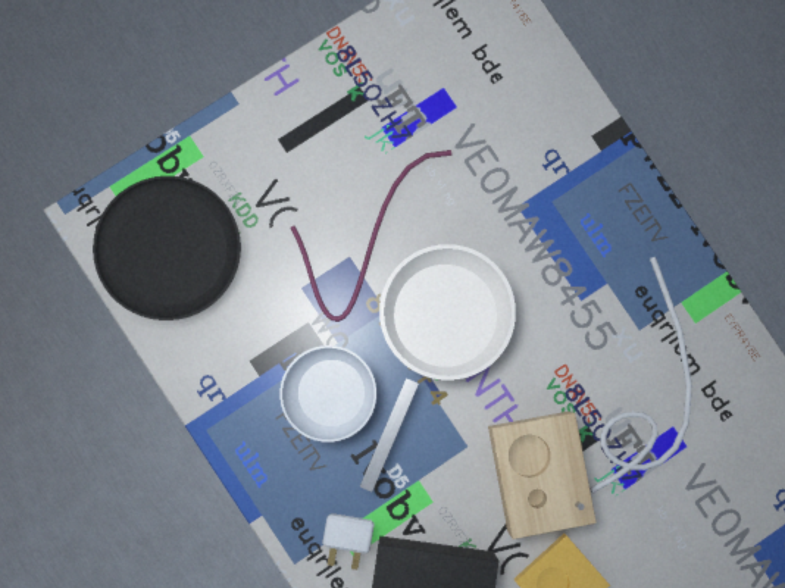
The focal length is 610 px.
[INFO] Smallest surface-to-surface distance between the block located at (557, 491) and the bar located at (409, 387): 0.076 meters
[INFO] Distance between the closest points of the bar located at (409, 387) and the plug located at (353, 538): 0.028 meters
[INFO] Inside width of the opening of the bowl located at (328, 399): 0.081 meters
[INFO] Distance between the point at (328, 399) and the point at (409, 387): 0.077 meters
